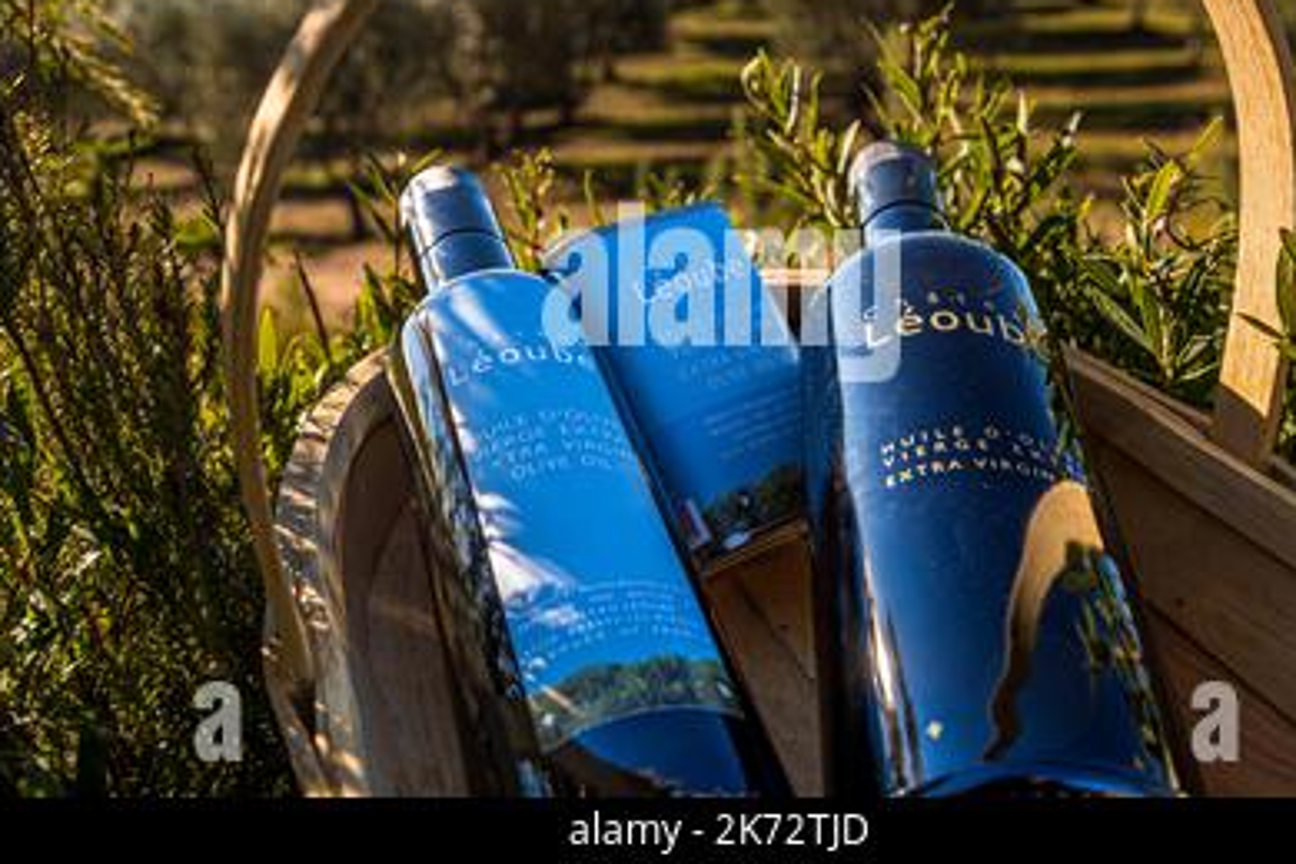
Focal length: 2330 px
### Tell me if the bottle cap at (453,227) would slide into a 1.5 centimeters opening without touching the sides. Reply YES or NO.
NO.

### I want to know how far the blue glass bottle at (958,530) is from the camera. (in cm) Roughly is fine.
About 87 centimeters.

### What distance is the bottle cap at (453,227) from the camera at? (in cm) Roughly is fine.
About 90 centimeters.

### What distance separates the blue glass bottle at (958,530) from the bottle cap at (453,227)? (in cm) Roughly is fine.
About 23 centimeters.

